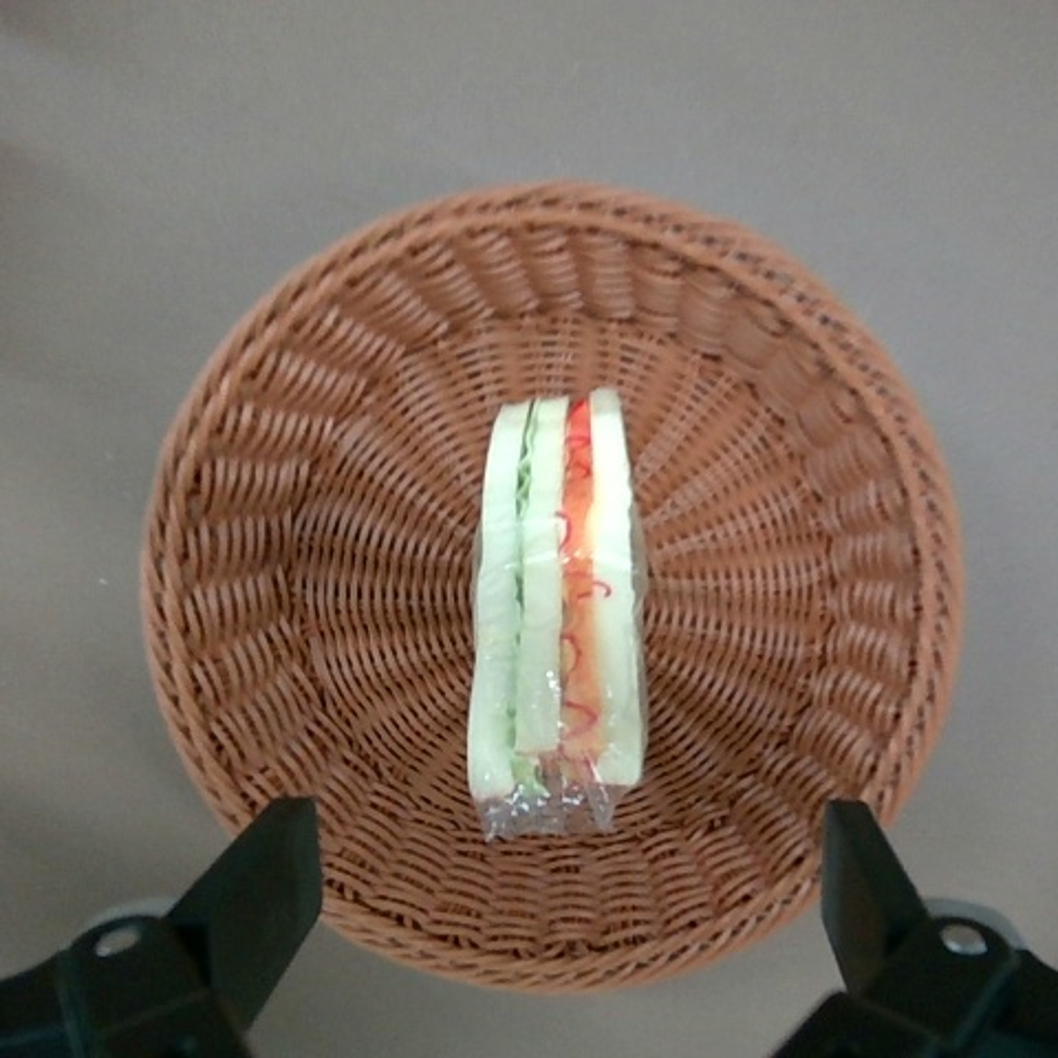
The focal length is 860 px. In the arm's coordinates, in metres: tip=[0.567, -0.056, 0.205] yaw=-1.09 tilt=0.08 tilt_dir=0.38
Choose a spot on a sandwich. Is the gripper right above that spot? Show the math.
Sandwich: pixel (556, 609)
Where the gripper would land: (594, 700)
Gap right in the picture ≈ -0.011 m
Gap up in the picture ≈ 0.025 m
Picture right, in the arm's axes = (cos(yaw), sin(yaw)) = (cos(-1.09), sin(-1.09)) = (0.462, -0.887)
Picture up, in the arm's axes = (-sin(yaw), cos(yaw)) = (0.887, 0.462)
Move = gap right * picture right + gap up * picture up = -0.011 * (0.462, -0.887) + 0.025 * (0.887, 0.462) = (0.017, 0.021) m
New position = tip + move = (0.567, -0.056) + (0.017, 0.021) = (0.584, -0.035) m
Length of the move = sqrt(0.017^2 + 0.021^2) = 0.027 m
Lined up (within 0.02 m)? 0.027 >= 0.02, so no
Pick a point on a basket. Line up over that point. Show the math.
Basket: pixel (812, 552)
Where the gripper would land: (594, 700)
Gap right in the picture ≈ 0.085 m
Gap up in the picture ≈ 0.030 m
Picture right, in the arm's axes = (cos(yaw), sin(yaw)) = (cos(-1.09), sin(-1.09)) = (0.462, -0.887)
Picture up, in the arm's axes = (-sin(yaw), cos(yaw)) = (0.887, 0.462)
Move = gap right * picture right + gap up * picture up = 0.085 * (0.462, -0.887) + 0.030 * (0.887, 0.462) = (0.066, -0.062) m
New position = tip + move = (0.567, -0.056) + (0.066, -0.062) = (0.633, -0.118) m
Length of the move = sqrt(0.066^2 + (-0.062)^2) = 0.091 m
Already lined up (within 0.02 m)? 0.091 >= 0.02, so no
